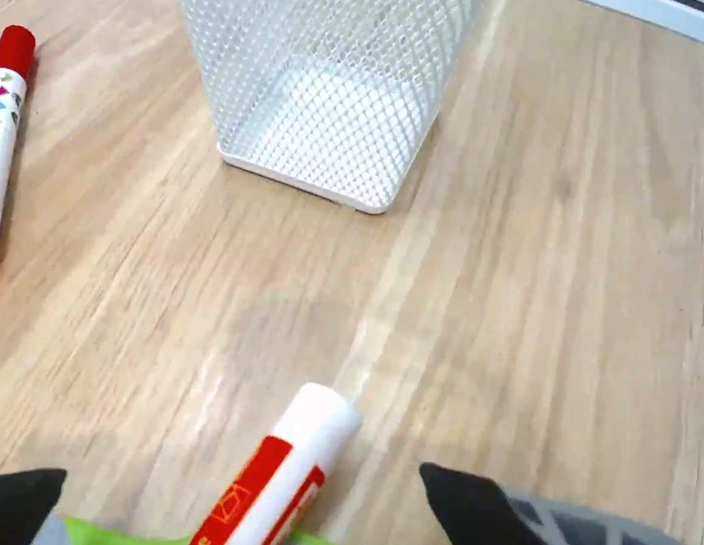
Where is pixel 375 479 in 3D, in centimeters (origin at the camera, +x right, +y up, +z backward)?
(0.8, -5.6, -15.9)

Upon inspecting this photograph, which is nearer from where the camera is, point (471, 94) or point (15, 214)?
point (15, 214)

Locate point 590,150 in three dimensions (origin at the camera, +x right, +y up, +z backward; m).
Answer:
(0.097, 0.050, -0.249)

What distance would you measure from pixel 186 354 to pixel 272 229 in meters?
0.057

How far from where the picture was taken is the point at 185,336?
178 mm

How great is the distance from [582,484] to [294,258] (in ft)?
0.366

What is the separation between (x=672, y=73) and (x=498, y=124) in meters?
0.109

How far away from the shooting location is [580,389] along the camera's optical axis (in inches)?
7.23

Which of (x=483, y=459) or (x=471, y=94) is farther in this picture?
(x=471, y=94)

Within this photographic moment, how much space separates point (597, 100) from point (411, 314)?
0.487 feet

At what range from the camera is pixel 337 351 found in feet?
0.595

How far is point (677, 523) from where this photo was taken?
0.162 metres

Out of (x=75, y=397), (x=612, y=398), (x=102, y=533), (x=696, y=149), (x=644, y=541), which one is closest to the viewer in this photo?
(x=644, y=541)

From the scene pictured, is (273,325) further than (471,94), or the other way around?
(471,94)

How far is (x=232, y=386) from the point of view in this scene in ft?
0.558

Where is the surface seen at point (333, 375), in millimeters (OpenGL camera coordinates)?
(-4, -30, -176)

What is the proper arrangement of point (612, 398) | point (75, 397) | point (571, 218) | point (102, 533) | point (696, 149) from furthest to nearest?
point (696, 149), point (571, 218), point (612, 398), point (75, 397), point (102, 533)

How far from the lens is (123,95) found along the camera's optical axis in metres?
0.243

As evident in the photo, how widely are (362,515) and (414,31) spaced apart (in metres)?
0.124

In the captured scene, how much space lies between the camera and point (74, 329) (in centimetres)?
17.4

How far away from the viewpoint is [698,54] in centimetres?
30.7

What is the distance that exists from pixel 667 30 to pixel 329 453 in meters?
0.304

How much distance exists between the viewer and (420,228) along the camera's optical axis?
0.702 feet
